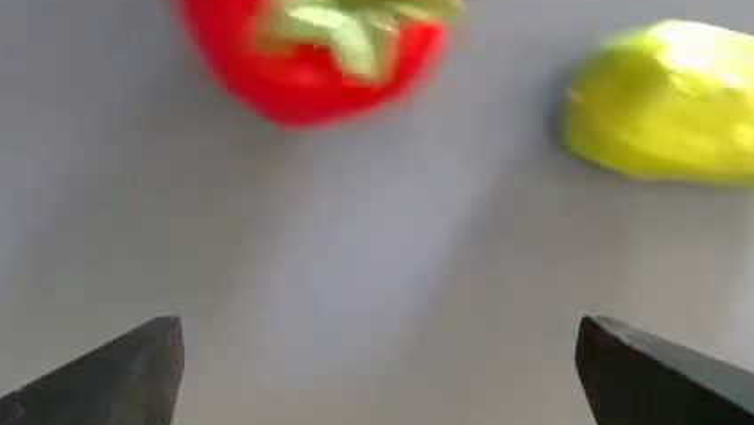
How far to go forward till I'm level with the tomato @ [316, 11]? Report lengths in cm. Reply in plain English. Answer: For the fingertips to be even with the tomato @ [316, 11], the arm must advance 2.9cm.
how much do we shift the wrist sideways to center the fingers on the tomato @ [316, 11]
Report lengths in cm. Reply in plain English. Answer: Centering the tool tip on the tomato @ [316, 11] calls for a sideways translation of 1.6cm left.
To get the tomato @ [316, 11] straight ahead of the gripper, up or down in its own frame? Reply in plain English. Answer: For pointing at the tomato @ [316, 11], the required vertical shift in the gripper frame is up.
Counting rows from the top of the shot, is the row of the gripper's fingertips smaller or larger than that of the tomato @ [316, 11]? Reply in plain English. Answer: The row number is larger for the gripper's fingertips.
